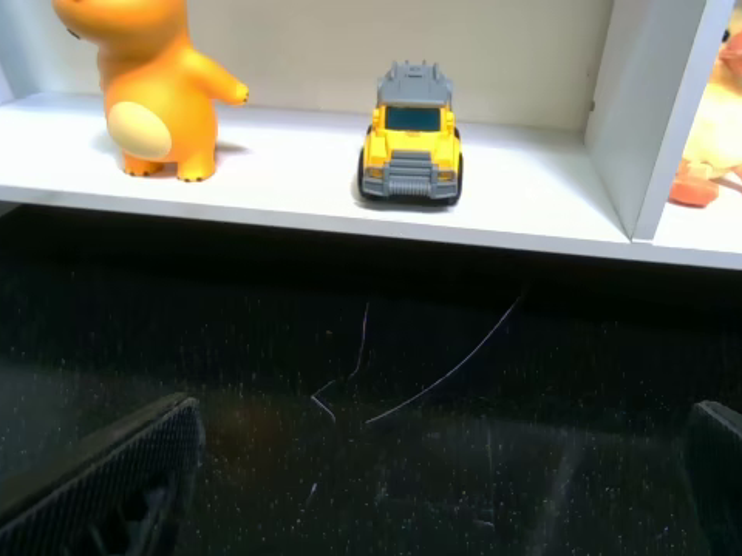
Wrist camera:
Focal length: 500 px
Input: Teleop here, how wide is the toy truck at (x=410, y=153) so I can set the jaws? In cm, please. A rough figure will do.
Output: I'd estimate 5cm.
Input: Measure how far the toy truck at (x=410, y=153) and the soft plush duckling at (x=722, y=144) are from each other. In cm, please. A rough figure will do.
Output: About 21cm apart.
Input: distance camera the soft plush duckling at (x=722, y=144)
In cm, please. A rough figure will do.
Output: The camera is 33cm from the soft plush duckling at (x=722, y=144).
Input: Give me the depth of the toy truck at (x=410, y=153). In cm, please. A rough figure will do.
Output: Looks like 29cm.
